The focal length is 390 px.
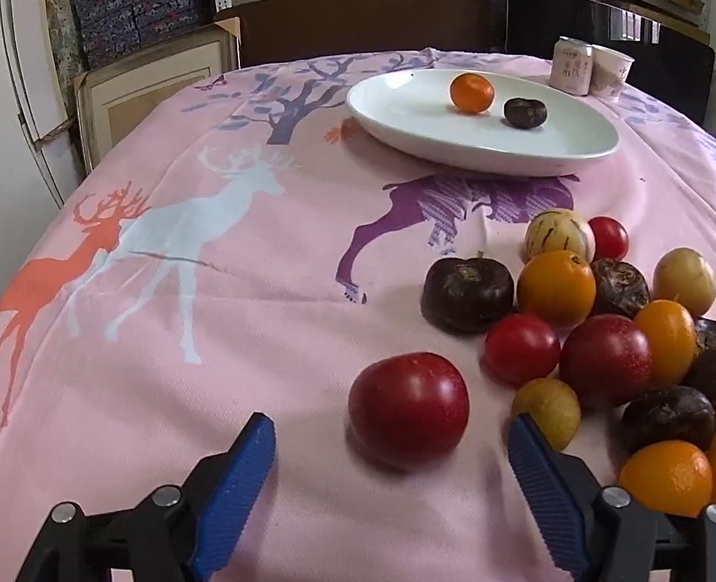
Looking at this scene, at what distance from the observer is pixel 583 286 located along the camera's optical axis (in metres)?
0.148

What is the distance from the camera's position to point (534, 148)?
303 millimetres

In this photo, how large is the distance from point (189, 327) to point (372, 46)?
121.8 centimetres

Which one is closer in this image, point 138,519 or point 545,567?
point 138,519

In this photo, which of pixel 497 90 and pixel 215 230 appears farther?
pixel 497 90

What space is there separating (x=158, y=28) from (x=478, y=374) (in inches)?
60.24

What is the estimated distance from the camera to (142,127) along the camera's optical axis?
0.440 meters

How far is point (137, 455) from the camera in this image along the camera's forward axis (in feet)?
0.425

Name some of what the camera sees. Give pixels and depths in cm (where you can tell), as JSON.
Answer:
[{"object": "dark fruit", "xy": [525, 113], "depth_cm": 32.2}, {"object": "paper cup", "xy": [610, 72], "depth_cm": 43.1}, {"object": "red fruit", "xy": [409, 407], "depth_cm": 11.2}, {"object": "white plate", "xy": [484, 146]}, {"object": "drink can", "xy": [572, 66], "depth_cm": 44.2}]

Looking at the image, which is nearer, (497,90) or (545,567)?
(545,567)

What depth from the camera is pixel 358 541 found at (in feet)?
0.351

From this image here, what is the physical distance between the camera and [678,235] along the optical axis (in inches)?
8.66

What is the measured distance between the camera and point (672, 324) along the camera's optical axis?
123mm

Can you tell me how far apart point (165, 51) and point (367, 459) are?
1.390 meters

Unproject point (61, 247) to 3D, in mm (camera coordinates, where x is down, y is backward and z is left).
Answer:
(-40, -245, 242)

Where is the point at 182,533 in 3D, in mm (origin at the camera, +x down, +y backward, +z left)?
(49, -63, 38)

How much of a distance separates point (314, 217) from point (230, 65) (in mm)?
1113

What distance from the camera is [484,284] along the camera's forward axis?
163 millimetres
